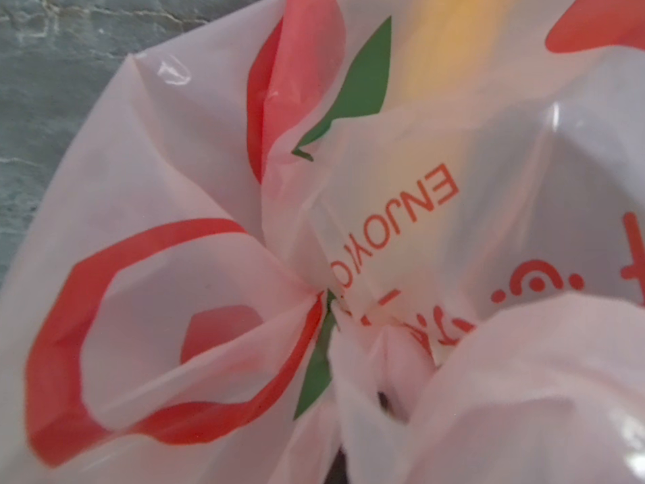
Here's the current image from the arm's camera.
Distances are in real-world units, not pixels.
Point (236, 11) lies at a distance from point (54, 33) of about 4 cm.
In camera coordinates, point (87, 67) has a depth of 12 cm.
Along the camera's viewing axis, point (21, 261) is 12 cm out.
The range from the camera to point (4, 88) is 11 cm.
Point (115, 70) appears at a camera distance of 12 cm.
